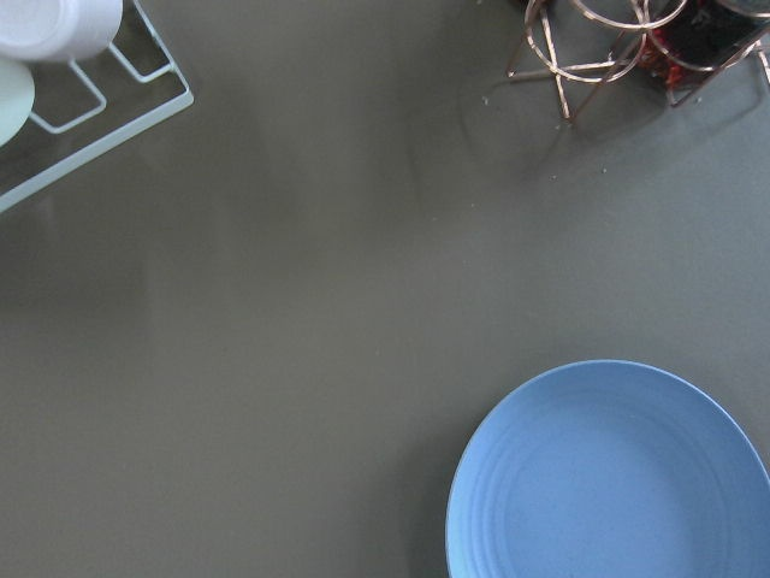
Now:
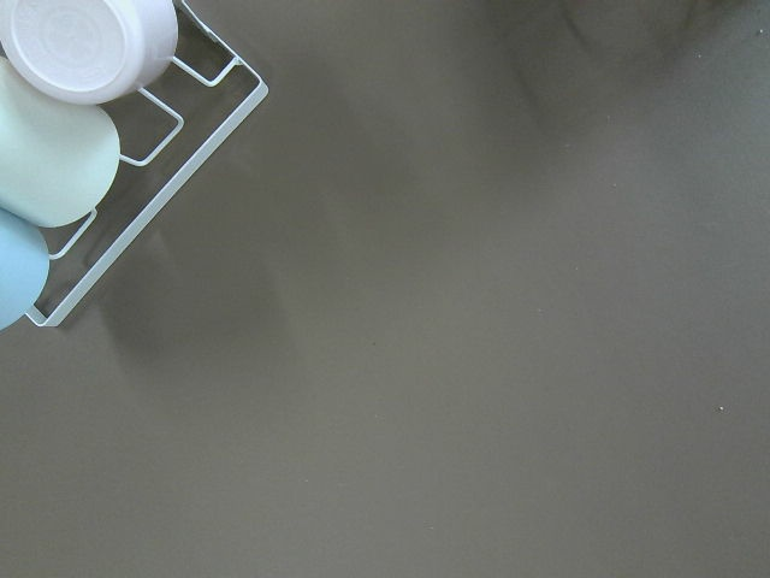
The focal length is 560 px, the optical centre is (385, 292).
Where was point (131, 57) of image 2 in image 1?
[63, 30]
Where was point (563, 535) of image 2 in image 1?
[350, 557]
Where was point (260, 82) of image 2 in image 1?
[187, 91]
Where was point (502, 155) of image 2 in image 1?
[380, 212]
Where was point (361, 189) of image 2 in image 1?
[252, 207]
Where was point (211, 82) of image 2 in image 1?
[142, 78]
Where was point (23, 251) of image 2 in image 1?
out of view
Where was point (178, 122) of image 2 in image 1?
[101, 103]
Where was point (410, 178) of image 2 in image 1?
[298, 210]
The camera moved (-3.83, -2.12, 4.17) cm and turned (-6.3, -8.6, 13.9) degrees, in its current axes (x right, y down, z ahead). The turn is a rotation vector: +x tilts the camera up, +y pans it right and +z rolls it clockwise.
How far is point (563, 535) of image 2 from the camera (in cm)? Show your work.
Match in image 1: (350, 557)
Lens distortion: small
Without the rotation = (350, 557) rotated by (6.3, 8.6, -13.9) degrees = (489, 478)
Parallax in x = 489 - 563 = -74 px
Pixels from centre = 489 - 385 = 104 px
Depth = (focal length * move right - pixels from centre * move ahead) / parallax = (560 * (-3.83) - 104 * 4.17) / (-74) = (-2144.8 - 433.68) / (-74) = -2578.48 / (-74) = 34.8 cm
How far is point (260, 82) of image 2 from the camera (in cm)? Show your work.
Match in image 1: (187, 91)
Lens distortion: small
Without the rotation = (187, 91) rotated by (6.3, 8.6, -13.9) degrees = (222, 75)
Parallax in x = 222 - 260 = -38 px
Pixels from centre = 222 - 385 = -163 px
Depth = (focal length * move right - pixels from centre * move ahead) / parallax = (560 * (-3.83) - (-163) * 4.17) / (-38) = (-2144.8 - (-679.71)) / (-38) = -1465.09 / (-38) = 38.6 cm
